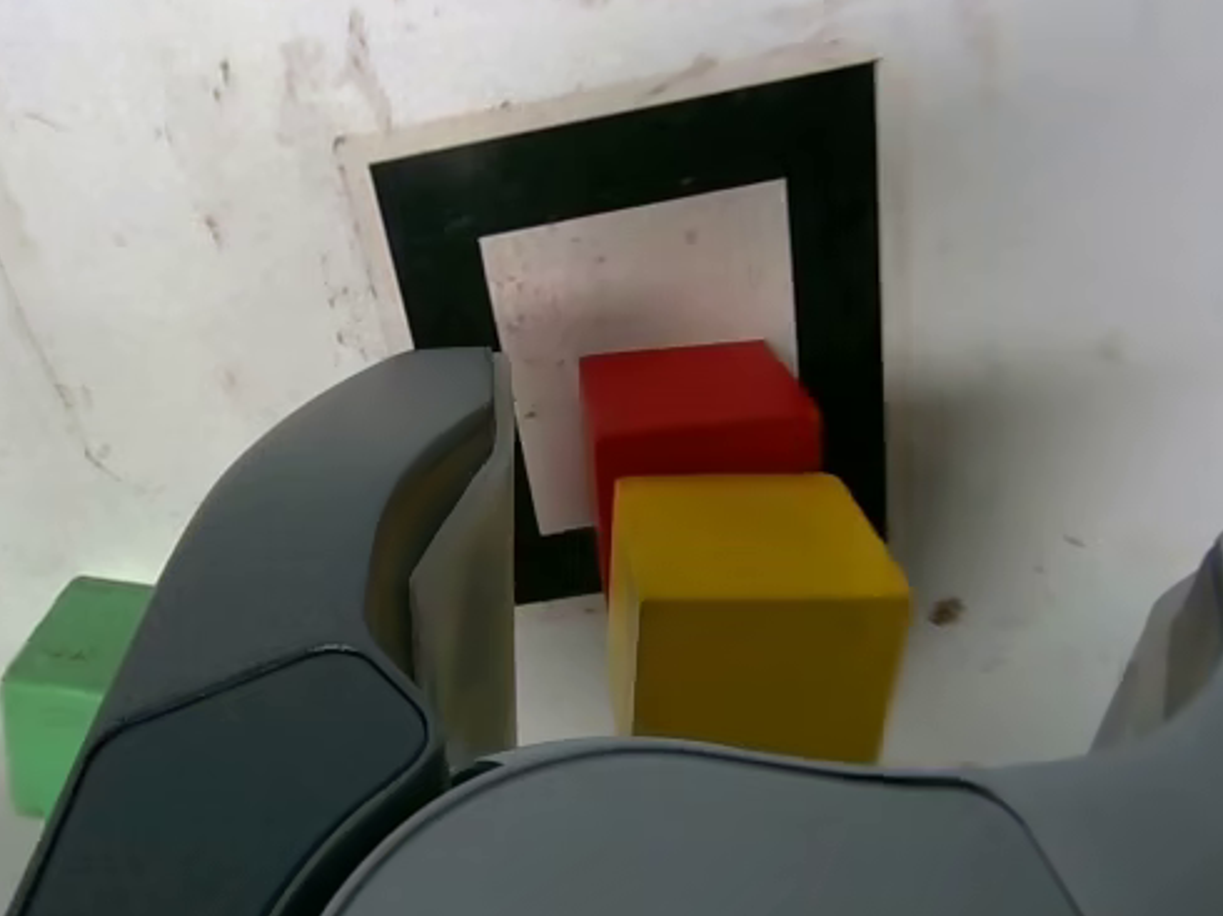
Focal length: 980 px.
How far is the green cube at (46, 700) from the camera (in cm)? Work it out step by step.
Physical size: about 4.9 cm
Edges: (7, 785), (104, 579)
Apparent size = sqrt((104 - 7)^2 + (785 - 579)^2) = 228 px
Depth = focal length * physical size / apparent size = 980 * 4.9 / 228 = 21.1 cm
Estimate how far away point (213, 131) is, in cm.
18.2
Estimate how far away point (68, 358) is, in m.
0.205
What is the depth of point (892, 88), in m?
0.173
